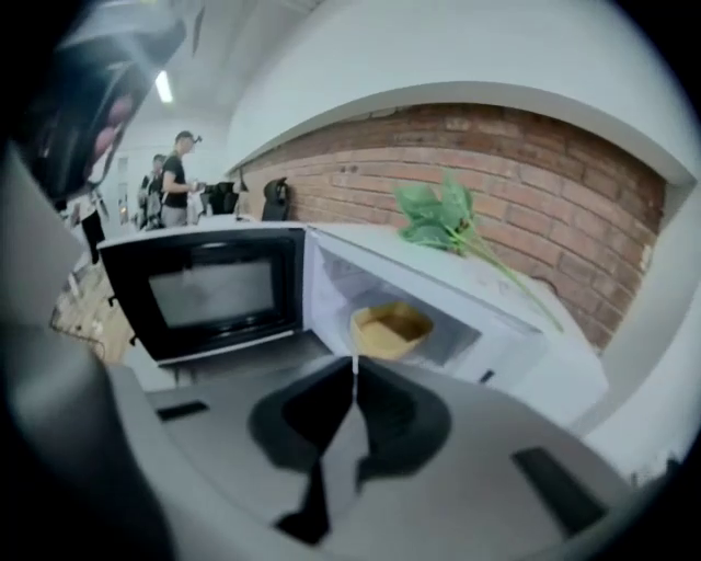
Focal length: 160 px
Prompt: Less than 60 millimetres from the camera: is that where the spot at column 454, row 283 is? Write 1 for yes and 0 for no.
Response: 0

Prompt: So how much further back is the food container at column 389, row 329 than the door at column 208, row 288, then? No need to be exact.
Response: 136 millimetres

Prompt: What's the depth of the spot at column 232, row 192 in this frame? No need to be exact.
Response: 1859 millimetres

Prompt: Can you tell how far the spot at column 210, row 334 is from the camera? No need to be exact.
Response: 254 millimetres

